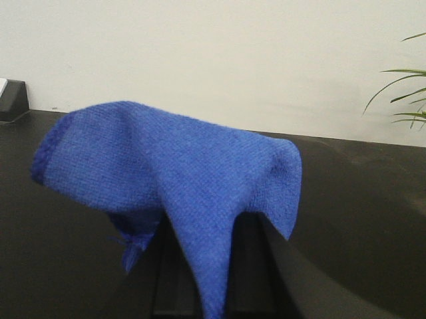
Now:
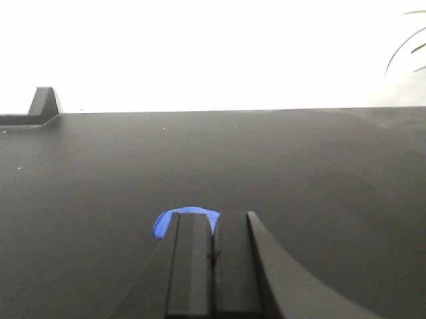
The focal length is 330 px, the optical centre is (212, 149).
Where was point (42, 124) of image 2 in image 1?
[10, 121]
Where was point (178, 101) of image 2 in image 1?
hidden
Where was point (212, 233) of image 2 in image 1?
on the gripper
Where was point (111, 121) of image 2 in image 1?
hidden
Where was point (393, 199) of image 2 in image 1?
[358, 250]
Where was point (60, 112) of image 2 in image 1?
[31, 109]
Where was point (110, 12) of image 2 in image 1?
[96, 13]
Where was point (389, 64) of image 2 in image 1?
[367, 102]
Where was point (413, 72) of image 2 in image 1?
[389, 111]
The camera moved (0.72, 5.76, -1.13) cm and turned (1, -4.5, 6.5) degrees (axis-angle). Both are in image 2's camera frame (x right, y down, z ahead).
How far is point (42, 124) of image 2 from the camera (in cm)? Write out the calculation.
Same point in image 1: (10, 121)
Lens distortion: small
Corrected for the turn = (10, 121) rotated by (-1, 4.5, -6.5) degrees = (43, 148)
Shift in y = 148 − 124 = 24 px
Pixels from centre = 148 − 149 = -1 px
Depth = (focal length × move down − pixels from centre × move ahead) / shift = (330 × 5.76 − (-1) × (-1.13)) / 24 = (1900.8 − 1.13) / 24 = 1899.67 / 24 = 79.2 cm
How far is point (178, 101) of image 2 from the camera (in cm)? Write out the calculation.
Same point in image 1: hidden, so can't triangulate
Estimated depth ≈ 86.3 cm
